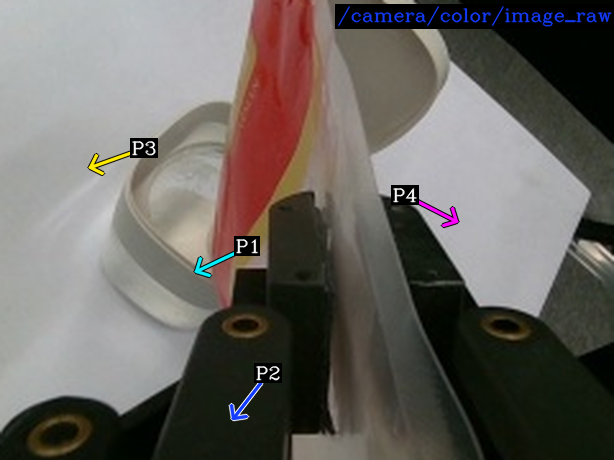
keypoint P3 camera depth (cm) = 30.8
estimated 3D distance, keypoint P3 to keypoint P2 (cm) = 27.9
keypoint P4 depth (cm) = 40.4
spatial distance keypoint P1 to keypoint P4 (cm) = 24.8
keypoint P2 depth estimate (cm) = 5.9
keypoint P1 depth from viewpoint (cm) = 20.8
